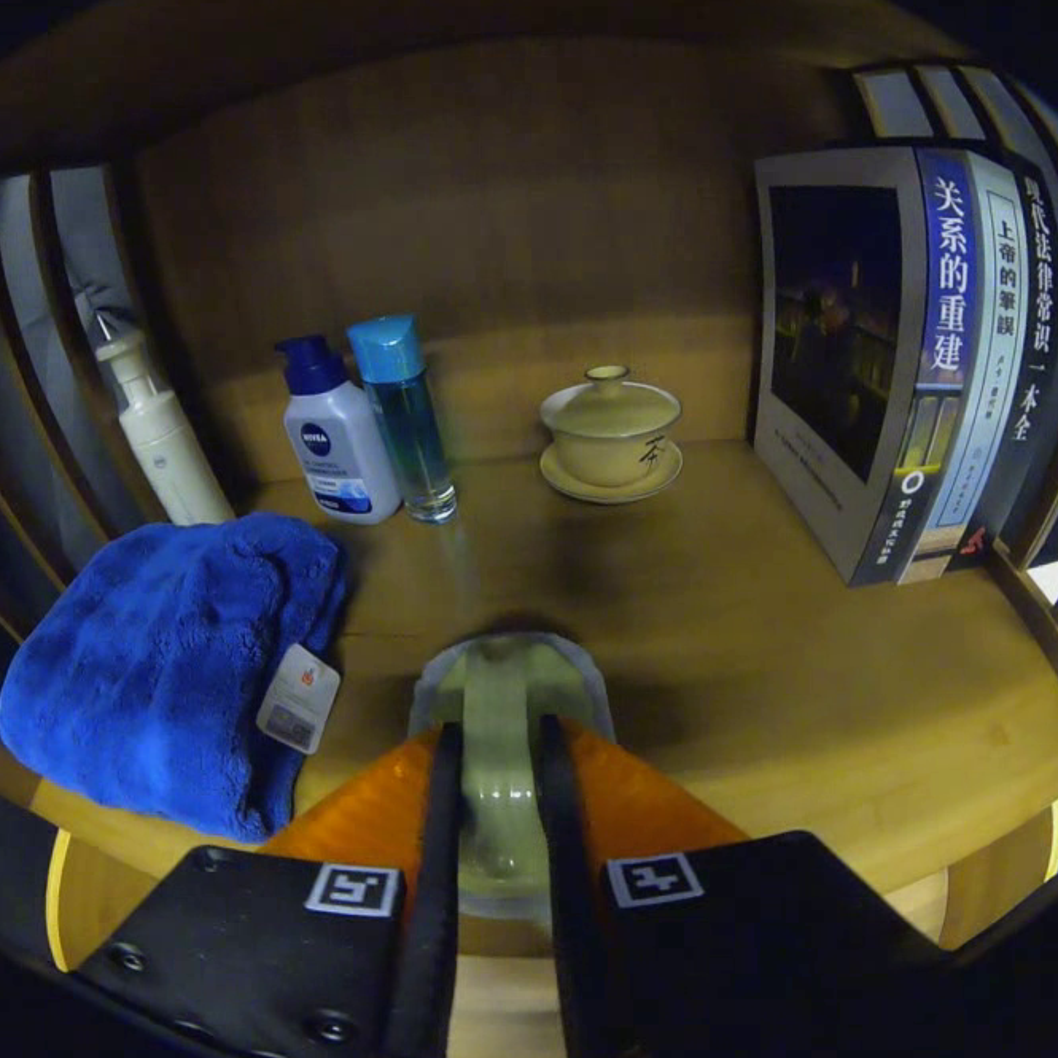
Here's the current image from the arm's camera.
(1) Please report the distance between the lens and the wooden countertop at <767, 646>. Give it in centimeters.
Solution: 21
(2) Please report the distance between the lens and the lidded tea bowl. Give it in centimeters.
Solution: 27
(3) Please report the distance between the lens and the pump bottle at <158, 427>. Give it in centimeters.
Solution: 28
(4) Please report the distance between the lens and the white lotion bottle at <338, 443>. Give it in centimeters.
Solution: 29
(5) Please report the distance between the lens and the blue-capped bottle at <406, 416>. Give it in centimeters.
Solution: 28
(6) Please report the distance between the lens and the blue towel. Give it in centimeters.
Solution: 16
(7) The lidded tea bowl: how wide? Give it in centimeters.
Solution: 7
